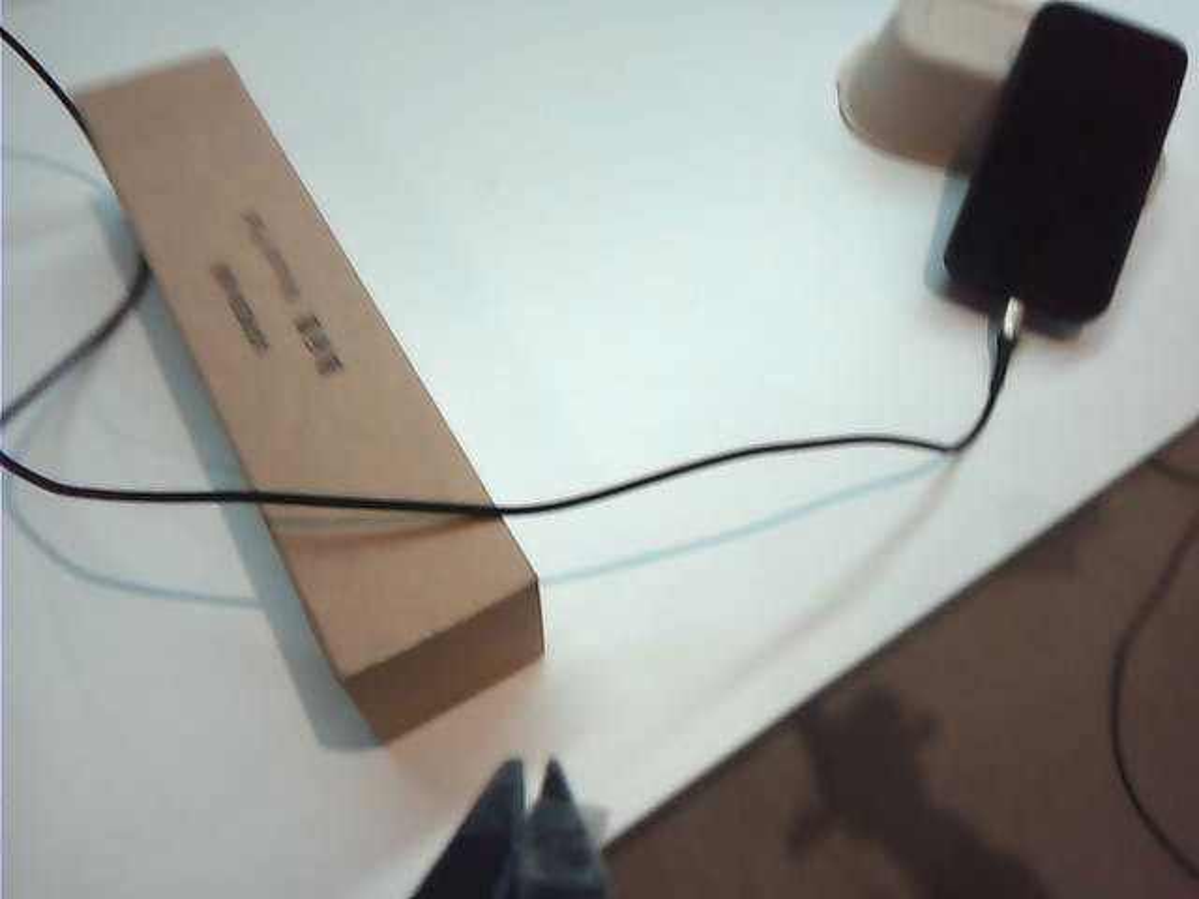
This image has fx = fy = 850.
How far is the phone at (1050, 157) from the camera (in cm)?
42.5
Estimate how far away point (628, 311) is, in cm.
41.4
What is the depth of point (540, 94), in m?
0.489
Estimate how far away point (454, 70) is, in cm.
49.3
